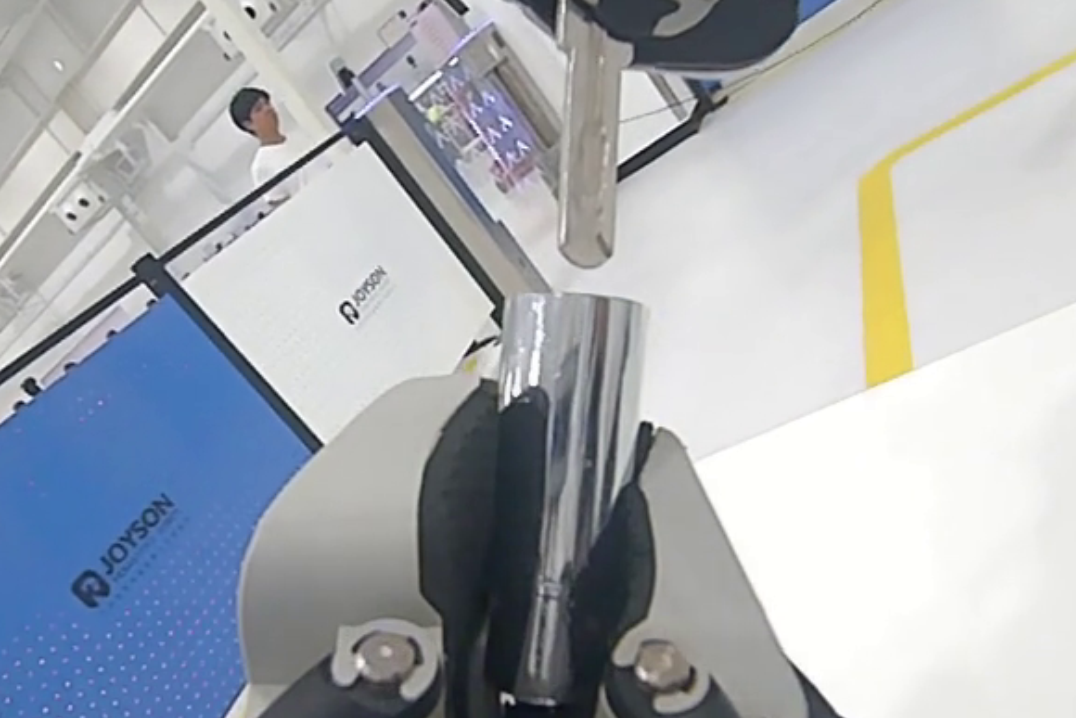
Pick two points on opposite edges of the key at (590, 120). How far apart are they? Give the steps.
Physical span ≈ 3.0 cm
Edge pixels: (589, 268), (592, 23)
Span in the image = √((592 - 589)² + (268 - 23)²) = 245 px
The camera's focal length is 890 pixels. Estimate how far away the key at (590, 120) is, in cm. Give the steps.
Distance = focal length × physical span / span in the image = 890 × 3.0 / 245 = 10.9 cm
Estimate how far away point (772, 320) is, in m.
2.438
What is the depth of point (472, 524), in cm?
10.3
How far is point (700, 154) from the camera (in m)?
4.487
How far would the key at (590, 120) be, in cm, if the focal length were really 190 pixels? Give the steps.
Distance = focal length × physical span / span in the image = 190 × 3.0 / 245 = 2.3 cm
